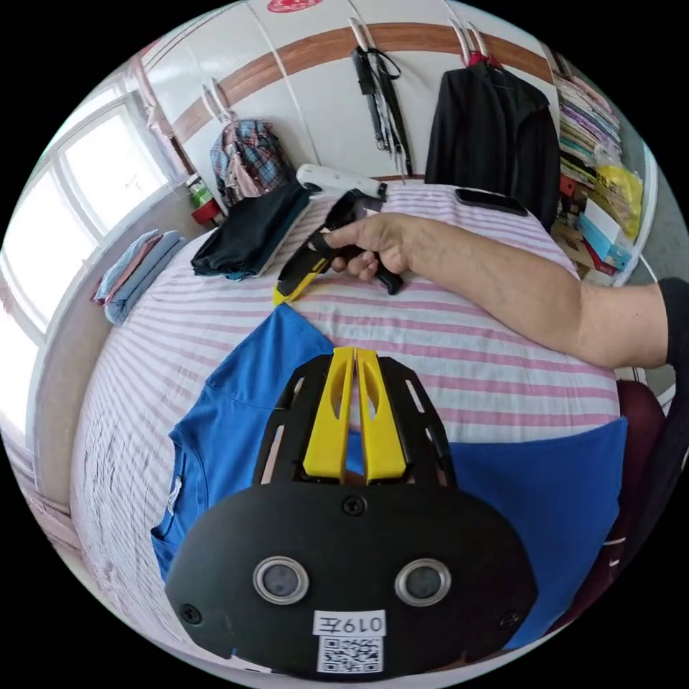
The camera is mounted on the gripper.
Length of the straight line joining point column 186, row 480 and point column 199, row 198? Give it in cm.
About 235 cm, straight-line.
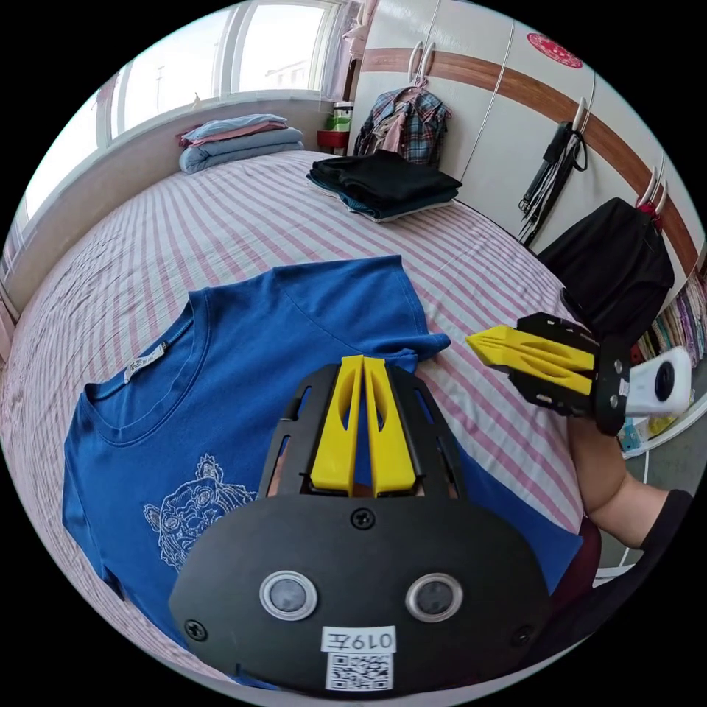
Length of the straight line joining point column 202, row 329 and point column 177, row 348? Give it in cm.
About 5 cm, straight-line.
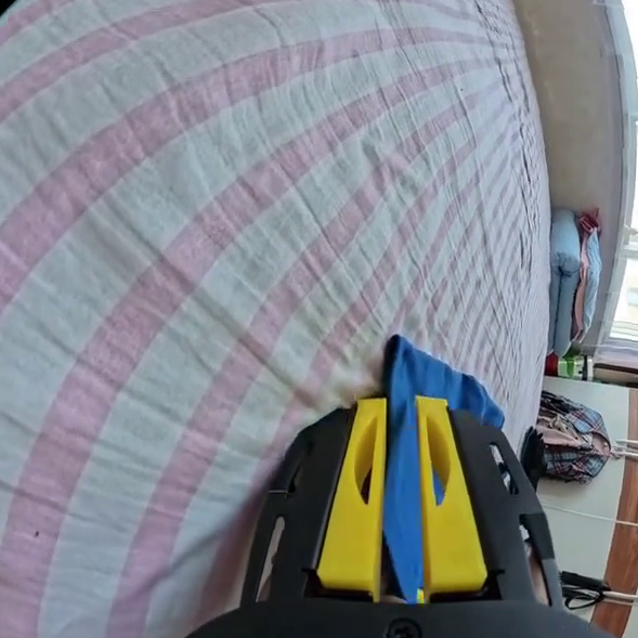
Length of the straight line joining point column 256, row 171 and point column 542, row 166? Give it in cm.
About 126 cm, straight-line.
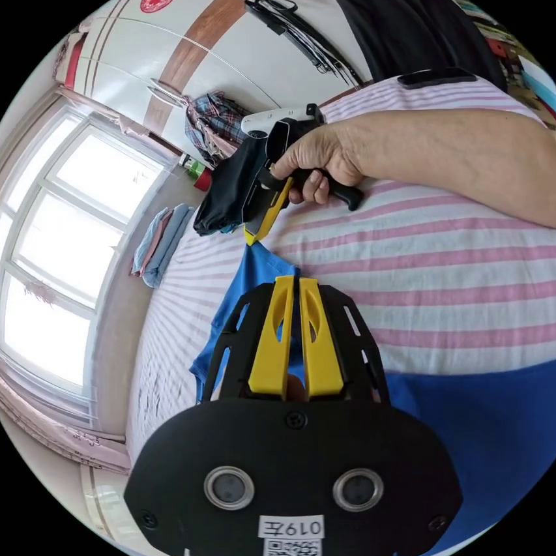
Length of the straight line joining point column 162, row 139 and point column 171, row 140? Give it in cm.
About 50 cm, straight-line.
